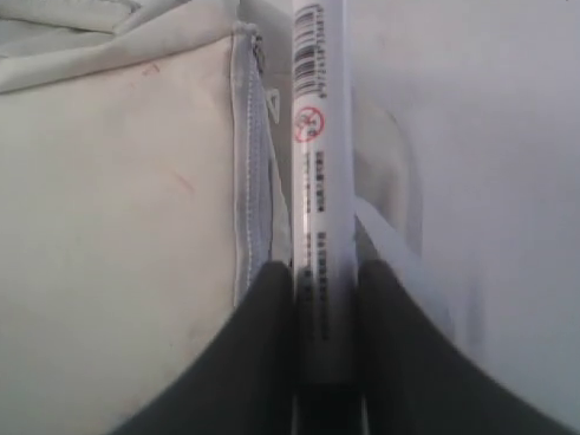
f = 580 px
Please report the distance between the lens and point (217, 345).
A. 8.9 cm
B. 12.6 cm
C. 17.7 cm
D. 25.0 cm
A

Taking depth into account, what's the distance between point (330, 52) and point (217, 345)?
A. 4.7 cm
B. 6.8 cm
B

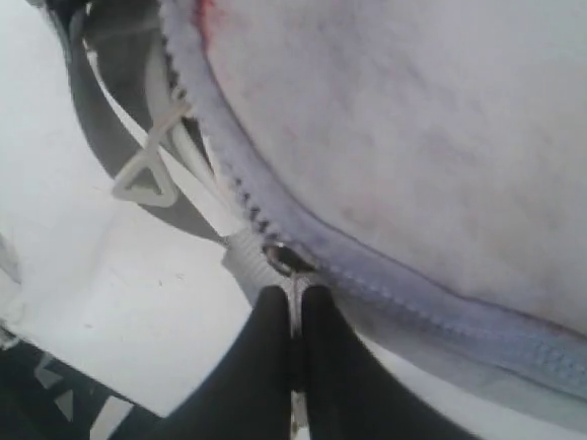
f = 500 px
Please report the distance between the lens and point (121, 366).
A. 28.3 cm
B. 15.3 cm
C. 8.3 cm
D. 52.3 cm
A

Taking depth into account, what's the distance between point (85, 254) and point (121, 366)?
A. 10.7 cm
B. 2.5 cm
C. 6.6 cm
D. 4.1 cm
C

